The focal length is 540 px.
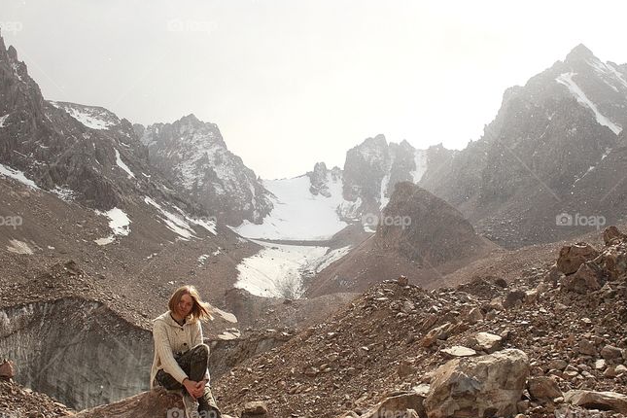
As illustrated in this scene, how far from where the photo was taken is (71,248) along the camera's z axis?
62562mm

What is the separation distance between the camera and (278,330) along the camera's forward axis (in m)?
24.5

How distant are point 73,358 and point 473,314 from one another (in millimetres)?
18649

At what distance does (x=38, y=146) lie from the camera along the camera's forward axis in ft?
262

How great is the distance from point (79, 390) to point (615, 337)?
72.7ft

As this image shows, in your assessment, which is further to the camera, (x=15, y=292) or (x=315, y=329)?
(x=15, y=292)

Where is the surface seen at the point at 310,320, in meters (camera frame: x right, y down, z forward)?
(-0.20, 10.41, 49.87)

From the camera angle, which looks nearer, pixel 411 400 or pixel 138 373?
pixel 411 400

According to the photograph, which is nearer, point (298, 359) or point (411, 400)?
point (411, 400)

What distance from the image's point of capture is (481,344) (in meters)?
11.3

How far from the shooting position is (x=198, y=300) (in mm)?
6344

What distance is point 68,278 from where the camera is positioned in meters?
26.8

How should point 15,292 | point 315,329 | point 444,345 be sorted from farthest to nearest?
point 15,292 > point 315,329 > point 444,345

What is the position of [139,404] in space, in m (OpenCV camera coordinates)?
(-1.92, 2.19, 6.09)

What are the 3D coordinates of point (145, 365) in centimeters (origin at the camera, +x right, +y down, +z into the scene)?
(-822, 778, 2706)

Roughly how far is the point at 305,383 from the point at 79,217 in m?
66.0

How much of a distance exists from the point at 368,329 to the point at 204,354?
1152 centimetres

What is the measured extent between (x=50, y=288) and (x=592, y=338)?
75.3 feet

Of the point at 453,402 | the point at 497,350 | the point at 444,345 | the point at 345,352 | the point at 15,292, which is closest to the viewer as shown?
the point at 453,402

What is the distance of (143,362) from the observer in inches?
1069

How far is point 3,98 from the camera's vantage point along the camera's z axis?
261 ft

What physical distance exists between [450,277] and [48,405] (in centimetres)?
5381

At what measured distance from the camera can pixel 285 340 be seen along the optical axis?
22846mm
